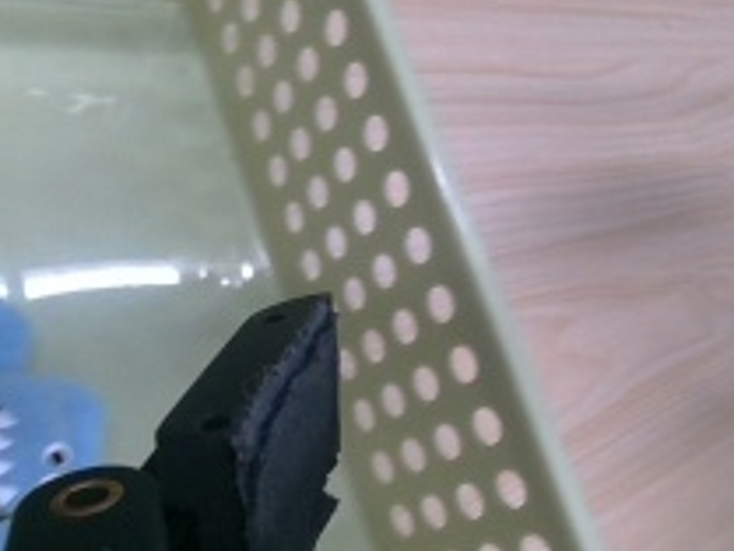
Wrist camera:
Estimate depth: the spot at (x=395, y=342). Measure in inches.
7.6

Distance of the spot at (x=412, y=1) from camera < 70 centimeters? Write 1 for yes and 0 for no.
1

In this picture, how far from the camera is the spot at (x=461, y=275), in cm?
17.1

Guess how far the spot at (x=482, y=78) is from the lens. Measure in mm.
321

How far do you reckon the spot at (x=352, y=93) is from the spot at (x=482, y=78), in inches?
5.6

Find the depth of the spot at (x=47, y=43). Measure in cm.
23.5

